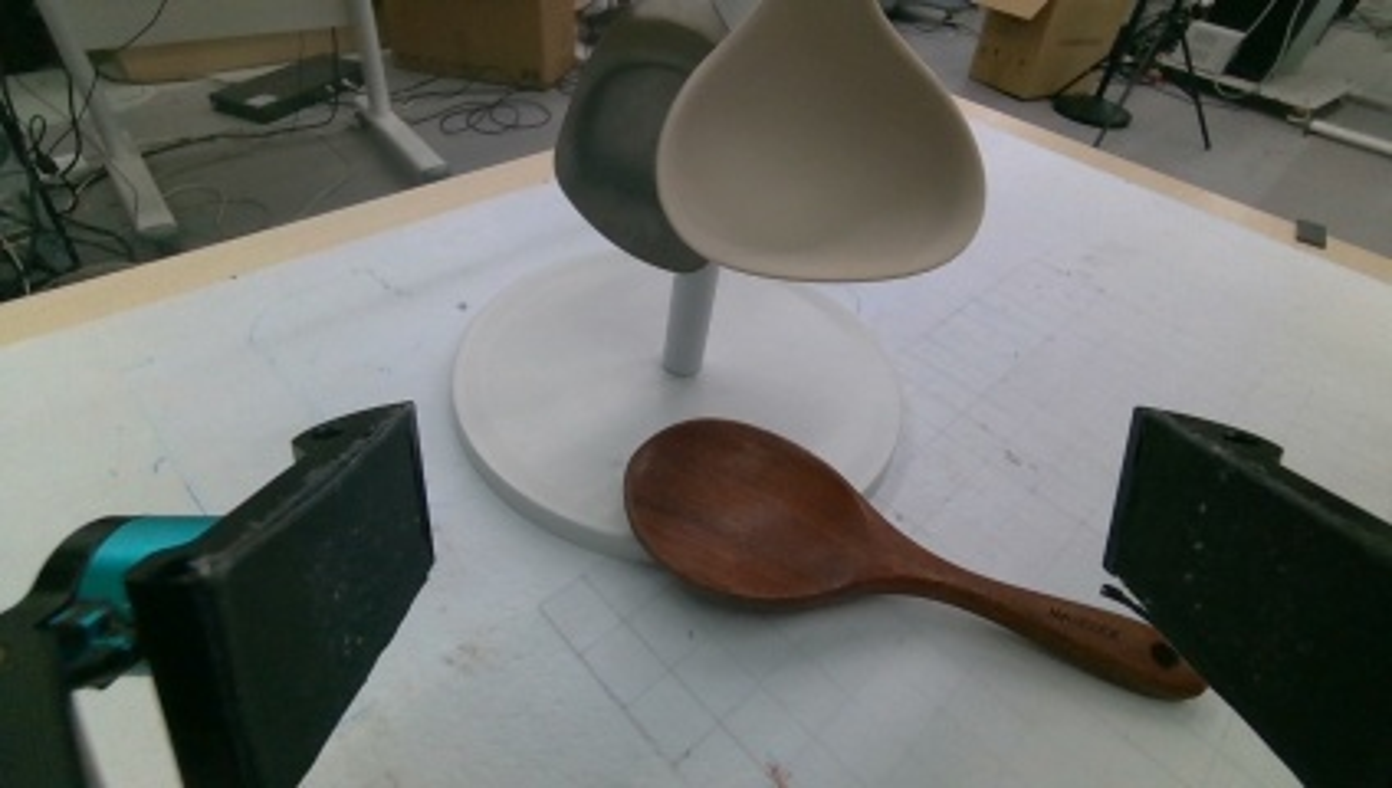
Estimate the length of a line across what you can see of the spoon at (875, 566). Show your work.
True span ≈ 21.2 cm
Opposite edges: (627, 467), (1197, 695)
Span in pixels = sqrt((1197 - 627)^2 + (695 - 467)^2) = 614 px
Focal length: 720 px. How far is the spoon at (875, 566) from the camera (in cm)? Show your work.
Distance = focal length * true span / span in pixels = 720 * 21.2 / 614 = 24.9 cm
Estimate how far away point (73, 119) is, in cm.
163.6
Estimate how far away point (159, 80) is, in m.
1.999
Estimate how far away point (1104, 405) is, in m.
0.367
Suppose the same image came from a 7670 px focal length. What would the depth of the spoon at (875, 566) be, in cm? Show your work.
Distance = focal length * true span / span in pixels = 7670 * 21.2 / 614 = 264.8 cm
